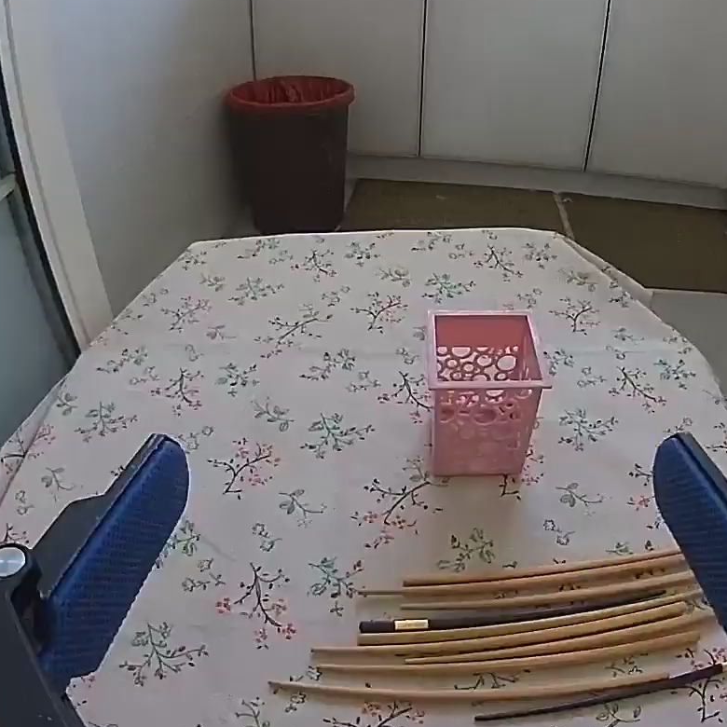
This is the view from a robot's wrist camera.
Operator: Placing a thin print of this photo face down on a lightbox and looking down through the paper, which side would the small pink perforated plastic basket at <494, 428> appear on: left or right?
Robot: left
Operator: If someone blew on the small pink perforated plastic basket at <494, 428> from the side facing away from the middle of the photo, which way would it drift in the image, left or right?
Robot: left
